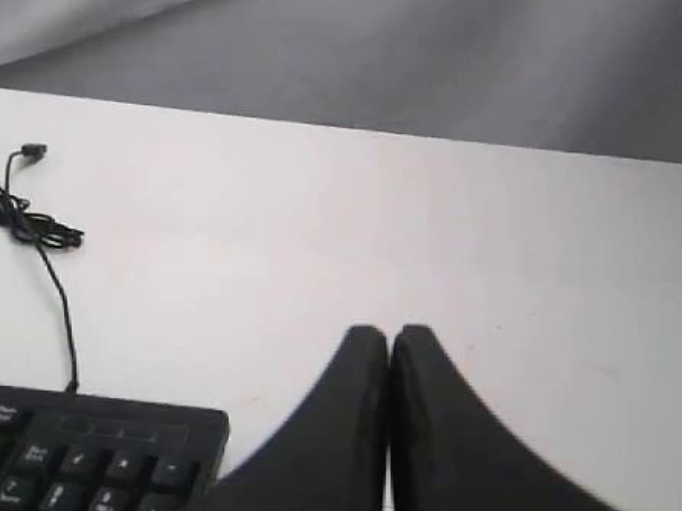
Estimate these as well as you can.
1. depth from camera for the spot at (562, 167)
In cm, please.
65.4
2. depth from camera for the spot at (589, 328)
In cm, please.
46.7
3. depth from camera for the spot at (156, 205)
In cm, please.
55.8
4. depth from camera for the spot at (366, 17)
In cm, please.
89.7
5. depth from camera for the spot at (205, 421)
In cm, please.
35.5
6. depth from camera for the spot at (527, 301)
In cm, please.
48.6
